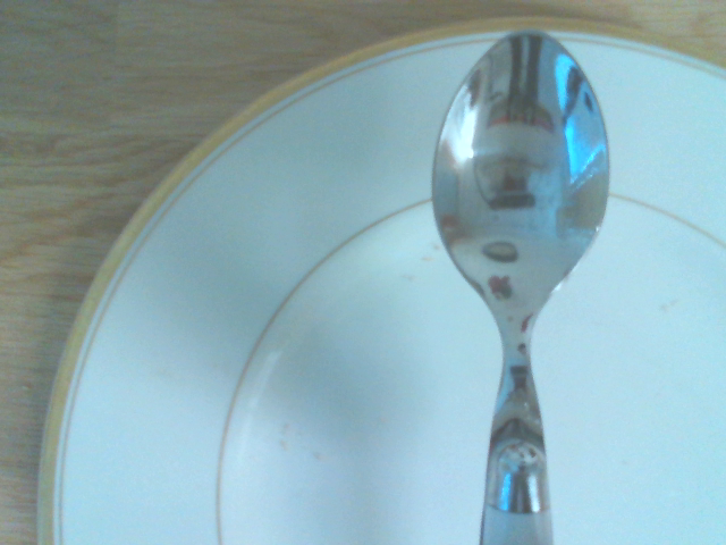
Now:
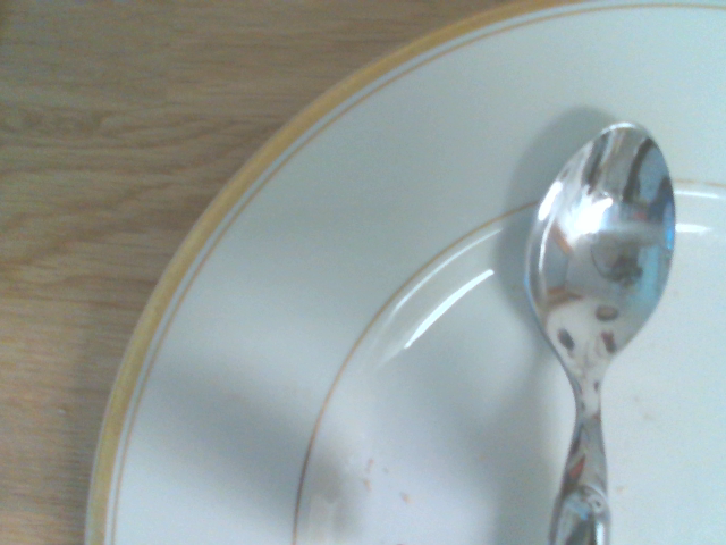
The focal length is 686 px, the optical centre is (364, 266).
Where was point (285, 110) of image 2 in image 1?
[209, 130]
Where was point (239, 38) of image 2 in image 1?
[170, 70]
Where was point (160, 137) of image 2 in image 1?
[105, 156]
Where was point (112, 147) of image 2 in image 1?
[65, 165]
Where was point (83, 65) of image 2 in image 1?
[40, 96]
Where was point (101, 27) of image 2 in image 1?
[55, 65]
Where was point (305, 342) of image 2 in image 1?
[219, 324]
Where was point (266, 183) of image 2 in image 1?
[182, 192]
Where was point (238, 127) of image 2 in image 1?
[170, 146]
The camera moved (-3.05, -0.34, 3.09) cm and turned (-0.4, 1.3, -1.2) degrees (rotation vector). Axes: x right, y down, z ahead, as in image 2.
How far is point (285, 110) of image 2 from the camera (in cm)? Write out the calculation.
In image 1: (209, 130)
Lens distortion: small
Corrected for the turn = (209, 130) rotated by (0.4, -1.3, 1.2) degrees = (195, 121)
Parallax in x = 195 - 285 = -90 px
Pixels from centre = 195 - 364 = -169 px
Depth = (focal length * move right - pixels from centre * move ahead) / parallax = (686 * (-3.05) - (-169) * 3.09) / (-90) = (-2092.3 - (-522.21)) / (-90) = -1570.09 / (-90) = 17.4 cm
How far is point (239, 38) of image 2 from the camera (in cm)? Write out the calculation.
In image 1: (170, 70)
Lens distortion: small
Corrected for the turn = (170, 70) rotated by (0.4, -1.3, 1.2) degrees = (157, 59)
Parallax in x = 157 - 239 = -82 px
Pixels from centre = 157 - 364 = -207 px
Depth = (focal length * move right - pixels from centre * move ahead) / parallax = (686 * (-3.05) - (-207) * 3.09) / (-82) = (-2092.3 - (-639.63)) / (-82) = -1452.67 / (-82) = 17.7 cm
